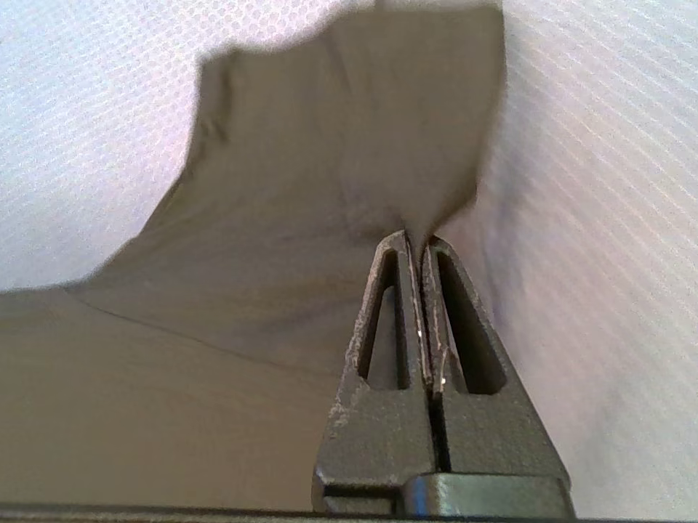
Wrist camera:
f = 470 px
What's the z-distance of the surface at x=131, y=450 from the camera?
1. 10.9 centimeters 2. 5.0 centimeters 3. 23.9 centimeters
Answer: 3
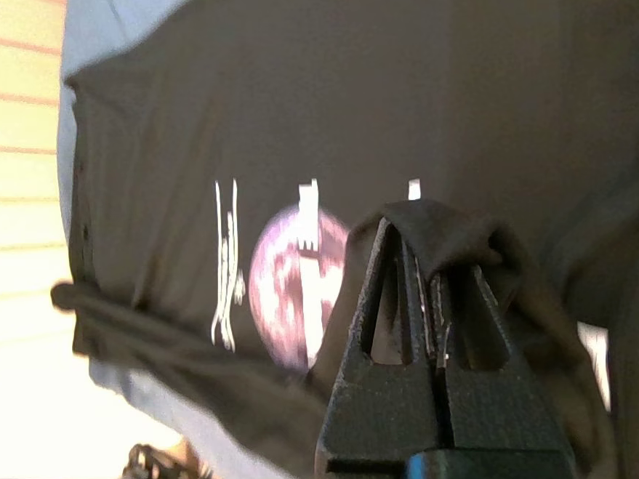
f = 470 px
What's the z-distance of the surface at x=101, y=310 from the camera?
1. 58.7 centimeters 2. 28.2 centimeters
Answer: 1
